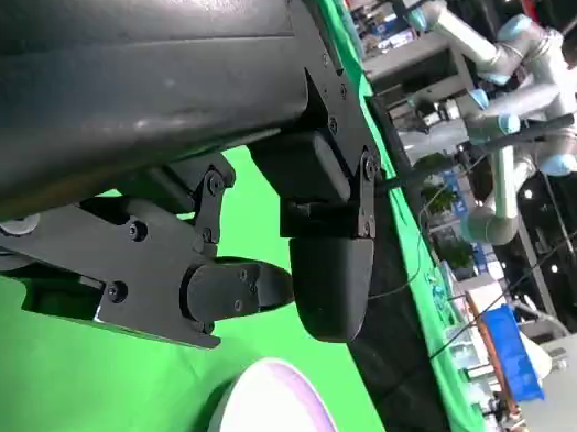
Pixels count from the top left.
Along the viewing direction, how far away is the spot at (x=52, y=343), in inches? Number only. 7.3
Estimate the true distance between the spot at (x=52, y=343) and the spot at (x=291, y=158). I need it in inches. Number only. 5.4
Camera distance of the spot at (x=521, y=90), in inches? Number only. 64.6
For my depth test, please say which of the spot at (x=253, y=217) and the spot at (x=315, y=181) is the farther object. spot at (x=253, y=217)
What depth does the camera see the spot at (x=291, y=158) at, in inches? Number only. 4.9
